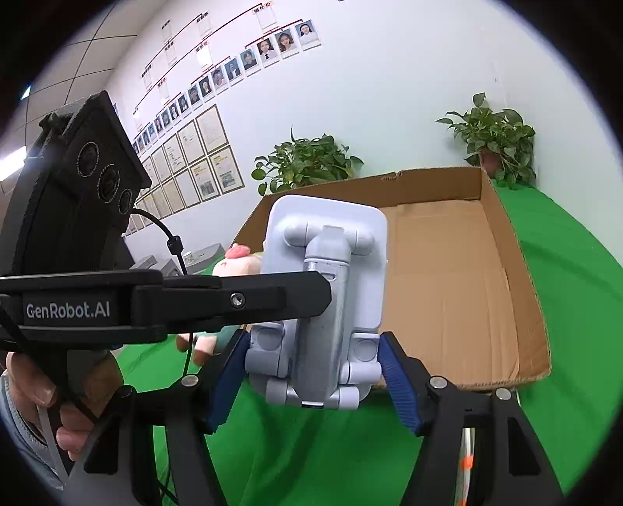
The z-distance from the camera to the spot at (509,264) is 223 millimetres.
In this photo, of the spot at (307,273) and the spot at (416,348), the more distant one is the spot at (416,348).
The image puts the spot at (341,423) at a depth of 211 millimetres.
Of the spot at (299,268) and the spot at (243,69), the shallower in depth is the spot at (299,268).
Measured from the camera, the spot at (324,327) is 104 millimetres away.
